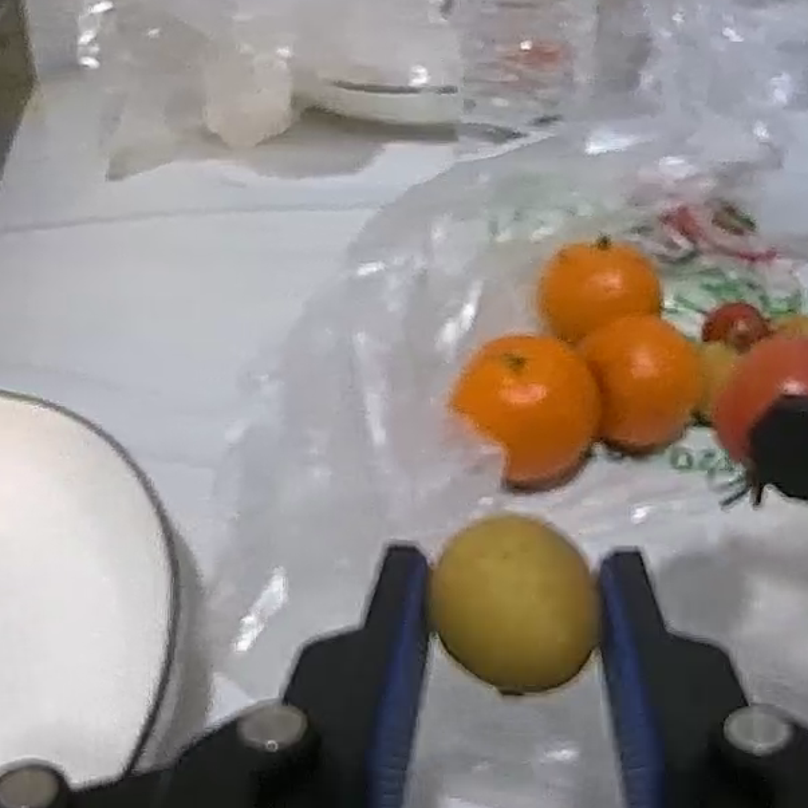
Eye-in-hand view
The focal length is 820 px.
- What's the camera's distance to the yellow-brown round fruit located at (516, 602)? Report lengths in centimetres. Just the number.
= 10.6
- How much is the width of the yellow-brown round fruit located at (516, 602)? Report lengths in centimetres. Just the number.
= 2.3
